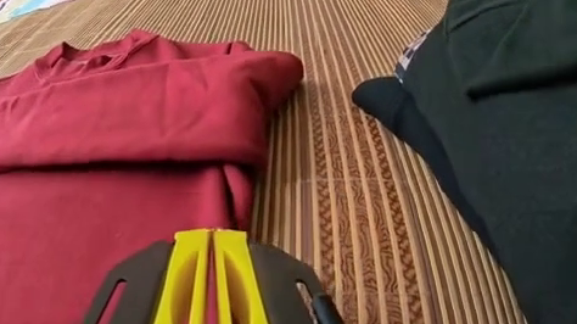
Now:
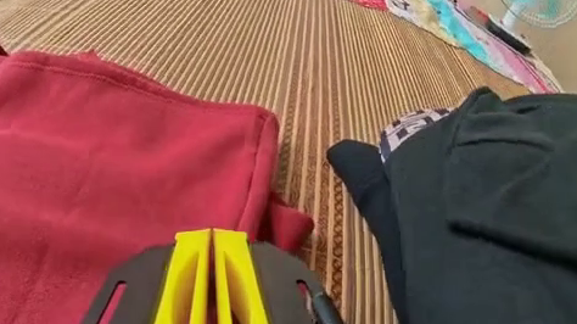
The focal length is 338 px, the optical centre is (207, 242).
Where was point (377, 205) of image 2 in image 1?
[409, 119]
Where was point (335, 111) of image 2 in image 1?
[351, 64]
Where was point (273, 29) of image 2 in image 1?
[275, 17]
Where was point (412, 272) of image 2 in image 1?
[453, 154]
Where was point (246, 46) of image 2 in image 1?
[254, 37]
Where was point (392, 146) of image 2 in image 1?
[405, 66]
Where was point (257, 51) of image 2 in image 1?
[265, 38]
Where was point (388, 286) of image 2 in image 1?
[444, 191]
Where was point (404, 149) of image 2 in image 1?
[415, 62]
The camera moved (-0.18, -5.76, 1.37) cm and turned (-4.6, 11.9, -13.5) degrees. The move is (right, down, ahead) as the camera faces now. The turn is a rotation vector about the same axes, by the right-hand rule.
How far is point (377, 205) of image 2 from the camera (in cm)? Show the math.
Same point in image 1: (409, 119)
Lens distortion: too large to triangulate
Depth by eye ≈ 27.3 cm
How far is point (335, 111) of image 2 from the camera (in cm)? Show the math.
Same point in image 1: (351, 64)
Lens distortion: too large to triangulate
Depth by eye ≈ 39.6 cm
